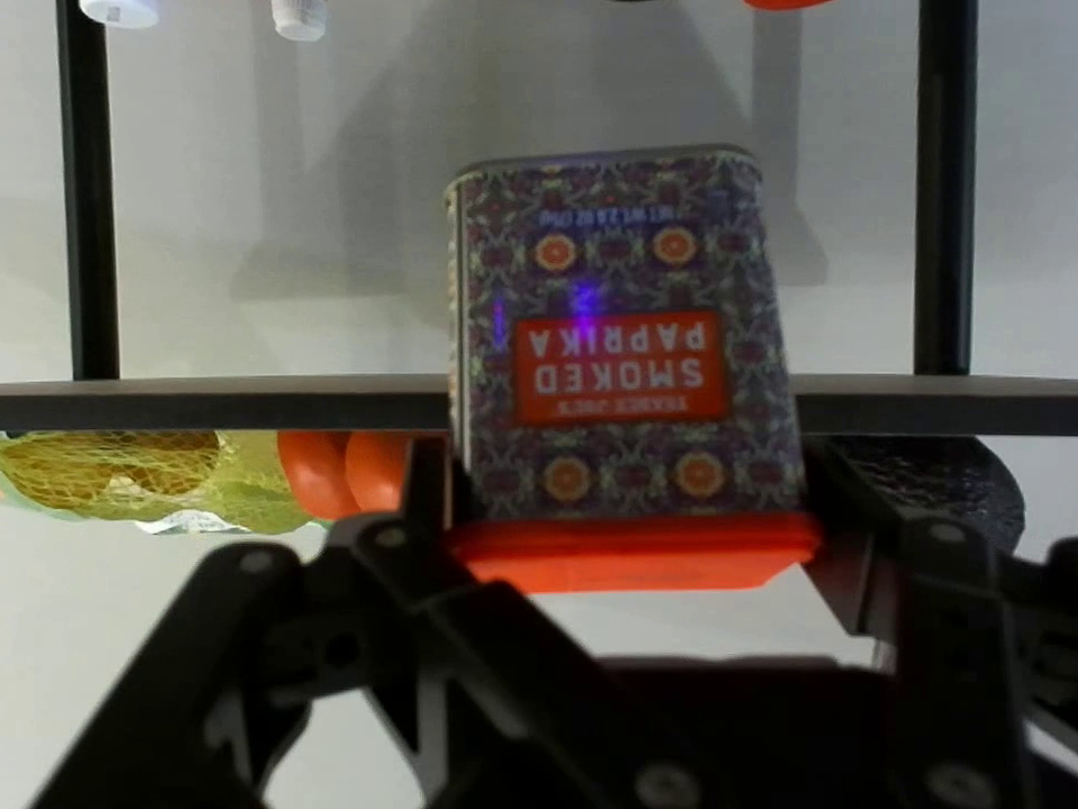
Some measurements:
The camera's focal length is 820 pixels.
Does the boxy Smoked Paprika tin surpass 2cm in width?
A: Yes
B: No
A: Yes
Pick the farther one: the boxy Smoked Paprika tin or the netted bag.
A: the netted bag
B: the boxy Smoked Paprika tin
A: the netted bag
Estimate the real-world distance between the boxy Smoked Paprika tin at [622, 406] and the netted bag at [102, 475].
A: 11.0cm
B: 55.2cm
C: 32.2cm
D: 18.8cm
C: 32.2cm
